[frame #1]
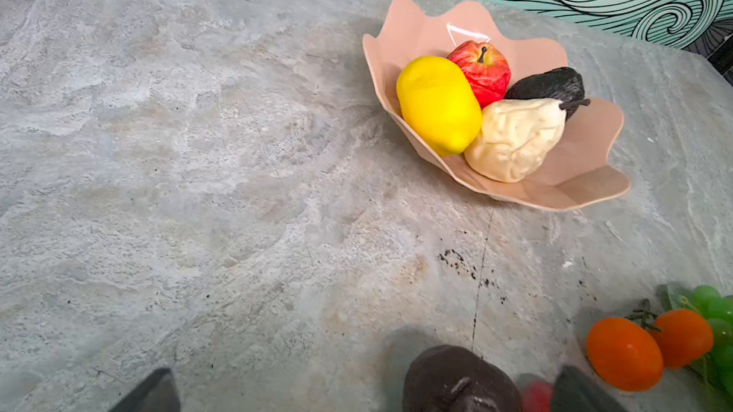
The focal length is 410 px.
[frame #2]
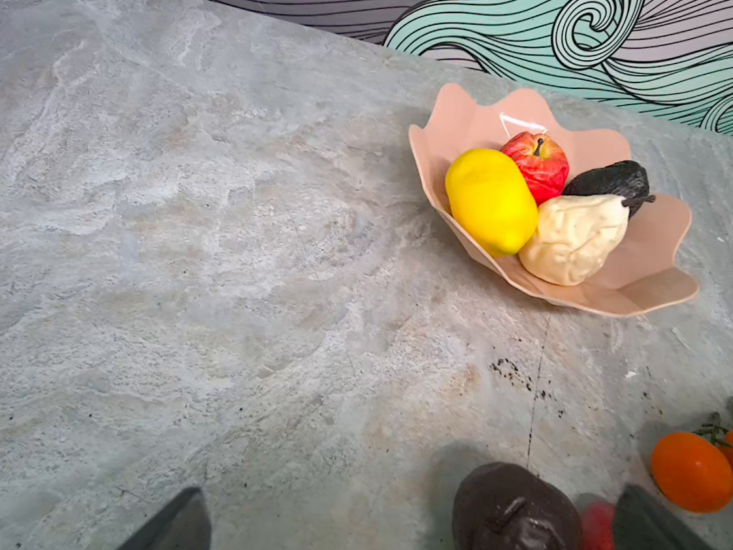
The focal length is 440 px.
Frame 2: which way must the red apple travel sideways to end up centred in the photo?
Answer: Left.
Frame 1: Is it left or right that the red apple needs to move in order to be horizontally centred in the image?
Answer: Left.
